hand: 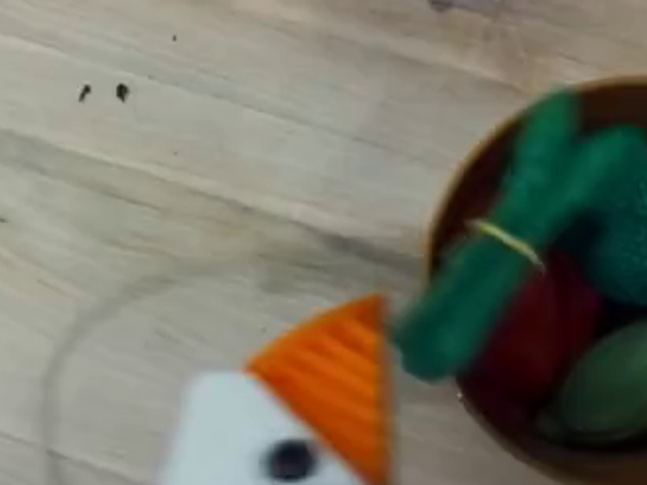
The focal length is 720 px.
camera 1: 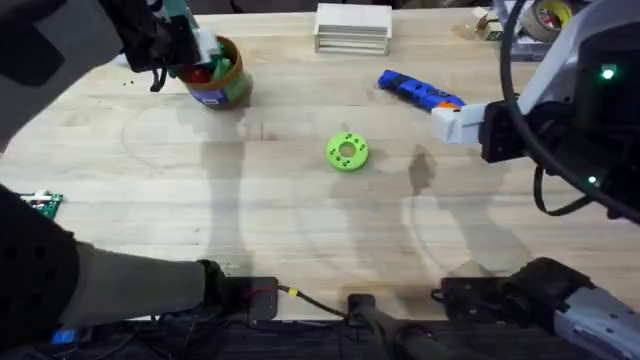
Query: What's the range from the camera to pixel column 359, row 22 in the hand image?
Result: approximately 13.9in
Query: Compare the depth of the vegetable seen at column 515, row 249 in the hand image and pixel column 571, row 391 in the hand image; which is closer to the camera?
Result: the vegetable seen at column 515, row 249 in the hand image
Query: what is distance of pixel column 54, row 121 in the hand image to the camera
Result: approximately 14.4in
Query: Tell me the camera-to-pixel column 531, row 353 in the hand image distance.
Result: approximately 10.2in
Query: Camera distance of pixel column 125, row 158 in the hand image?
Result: approximately 14.1in
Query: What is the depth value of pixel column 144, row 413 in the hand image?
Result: approximately 13.2in
